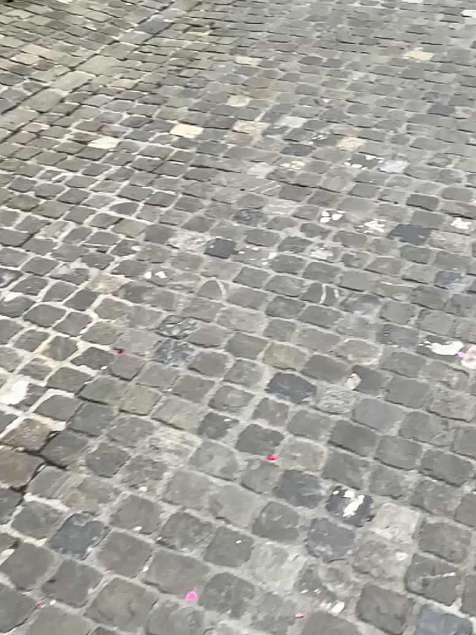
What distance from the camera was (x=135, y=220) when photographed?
3.03 meters

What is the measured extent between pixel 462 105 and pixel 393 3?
1.34 meters

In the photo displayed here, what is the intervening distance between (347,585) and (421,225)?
142 centimetres

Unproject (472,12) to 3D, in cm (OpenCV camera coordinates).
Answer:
(110, -144, 470)

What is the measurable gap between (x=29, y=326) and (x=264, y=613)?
1094 mm

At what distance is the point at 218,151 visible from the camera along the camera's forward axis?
135 inches

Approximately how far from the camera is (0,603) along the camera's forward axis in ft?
5.91

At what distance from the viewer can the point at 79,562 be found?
6.20ft

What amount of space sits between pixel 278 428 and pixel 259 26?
286cm

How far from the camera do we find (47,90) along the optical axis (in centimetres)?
389

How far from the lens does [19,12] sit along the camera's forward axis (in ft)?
15.3

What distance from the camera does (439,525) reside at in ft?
6.49

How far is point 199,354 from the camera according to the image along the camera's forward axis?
2448 millimetres

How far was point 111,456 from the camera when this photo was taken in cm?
214

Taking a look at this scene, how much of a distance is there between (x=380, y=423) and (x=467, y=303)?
561 mm

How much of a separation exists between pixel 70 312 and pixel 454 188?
4.39 ft

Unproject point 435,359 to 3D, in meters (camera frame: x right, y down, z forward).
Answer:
(0.48, 0.10, 2.43)

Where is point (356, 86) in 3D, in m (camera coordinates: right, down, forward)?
(0.47, -0.92, 3.91)
